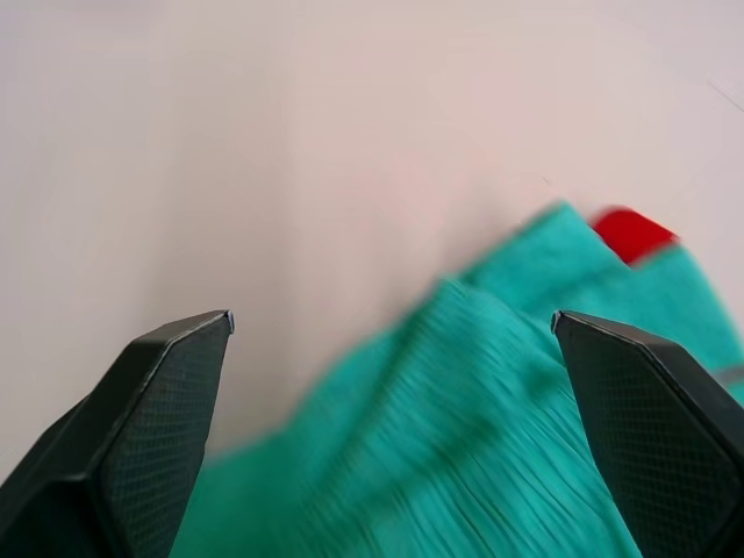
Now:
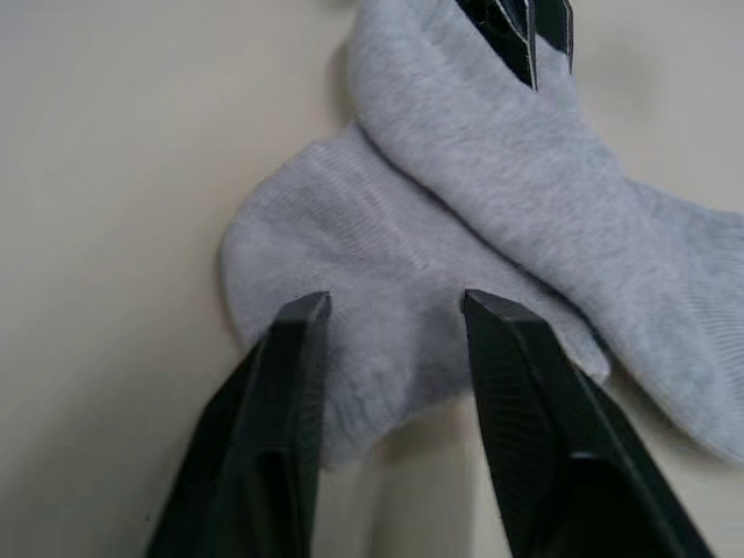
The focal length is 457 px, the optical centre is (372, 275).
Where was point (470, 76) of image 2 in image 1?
out of view
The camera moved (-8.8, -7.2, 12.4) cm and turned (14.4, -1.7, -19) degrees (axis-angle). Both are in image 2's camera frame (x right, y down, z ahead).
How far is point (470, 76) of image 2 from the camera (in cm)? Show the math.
Match in image 1: out of view, so can't triangulate
Estimated depth ≈ 13.3 cm
